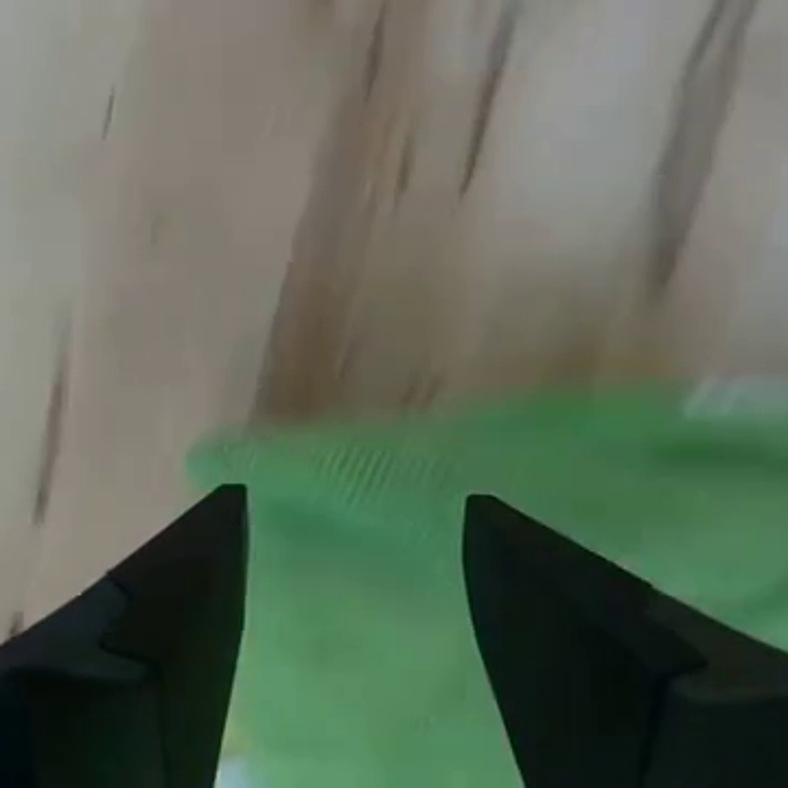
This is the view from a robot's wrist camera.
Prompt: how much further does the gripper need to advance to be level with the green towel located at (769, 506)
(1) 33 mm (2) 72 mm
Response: (1)

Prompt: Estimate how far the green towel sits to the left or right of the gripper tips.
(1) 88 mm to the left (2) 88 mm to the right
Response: (2)

